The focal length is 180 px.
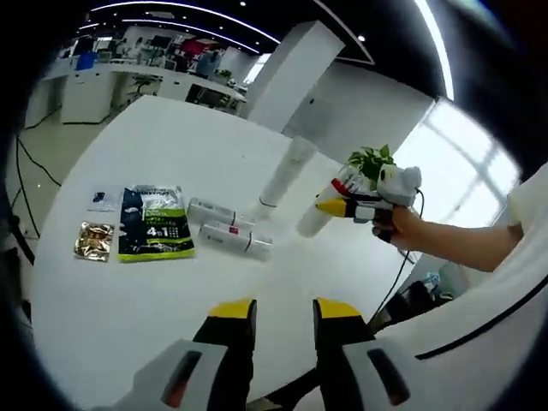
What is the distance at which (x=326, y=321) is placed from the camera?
7.8 centimetres

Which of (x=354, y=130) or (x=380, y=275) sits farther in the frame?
(x=354, y=130)

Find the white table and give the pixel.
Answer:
(129, 300)

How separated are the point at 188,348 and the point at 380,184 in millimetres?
352

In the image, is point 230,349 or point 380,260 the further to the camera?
point 380,260

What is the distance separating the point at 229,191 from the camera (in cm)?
39.7

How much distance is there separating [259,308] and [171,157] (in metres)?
0.392

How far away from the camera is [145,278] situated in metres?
0.171

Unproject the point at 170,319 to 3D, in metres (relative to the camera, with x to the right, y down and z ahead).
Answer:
(-0.130, 0.120, 0.156)

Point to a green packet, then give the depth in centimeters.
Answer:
(154, 223), 22.8 centimeters

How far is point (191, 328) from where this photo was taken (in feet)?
0.537

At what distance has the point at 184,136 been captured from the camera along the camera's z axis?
467mm

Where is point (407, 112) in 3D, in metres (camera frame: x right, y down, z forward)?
(1.856, -1.550, 1.869)

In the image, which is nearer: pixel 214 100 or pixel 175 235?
pixel 175 235

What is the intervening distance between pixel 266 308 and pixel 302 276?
0.352 ft

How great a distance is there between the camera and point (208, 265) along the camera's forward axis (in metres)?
0.243

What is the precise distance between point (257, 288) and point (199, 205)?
0.539 feet

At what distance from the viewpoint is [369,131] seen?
7.709ft

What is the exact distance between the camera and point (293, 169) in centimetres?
33.3

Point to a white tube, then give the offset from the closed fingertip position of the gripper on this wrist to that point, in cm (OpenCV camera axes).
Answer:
(287,173), offset (1.2, -13.3, 21.2)
